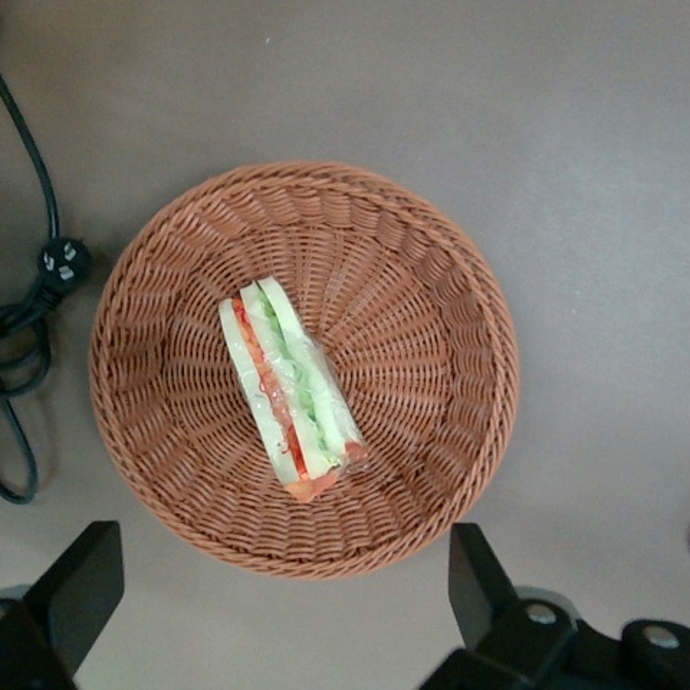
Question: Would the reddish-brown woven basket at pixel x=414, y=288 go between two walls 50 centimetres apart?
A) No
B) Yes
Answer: B

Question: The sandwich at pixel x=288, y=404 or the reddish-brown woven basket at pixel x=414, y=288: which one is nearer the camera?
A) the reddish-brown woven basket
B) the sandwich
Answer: B

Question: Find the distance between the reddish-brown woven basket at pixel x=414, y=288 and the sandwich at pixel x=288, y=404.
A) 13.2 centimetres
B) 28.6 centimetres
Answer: A

